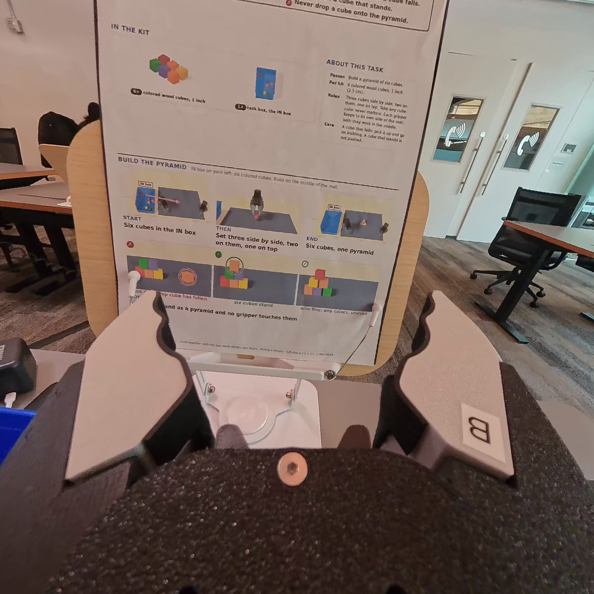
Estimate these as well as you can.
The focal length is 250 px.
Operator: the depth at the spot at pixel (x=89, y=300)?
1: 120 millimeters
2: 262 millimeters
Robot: 2
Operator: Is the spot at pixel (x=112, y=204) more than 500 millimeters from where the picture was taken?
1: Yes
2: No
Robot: 2
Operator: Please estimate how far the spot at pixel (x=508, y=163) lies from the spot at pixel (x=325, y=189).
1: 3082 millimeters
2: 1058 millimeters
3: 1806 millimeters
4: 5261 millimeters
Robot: 4
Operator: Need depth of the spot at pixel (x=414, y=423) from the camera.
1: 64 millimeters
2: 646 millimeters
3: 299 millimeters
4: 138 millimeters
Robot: 1
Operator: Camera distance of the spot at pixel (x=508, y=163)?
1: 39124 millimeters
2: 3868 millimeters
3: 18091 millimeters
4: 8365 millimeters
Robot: 2
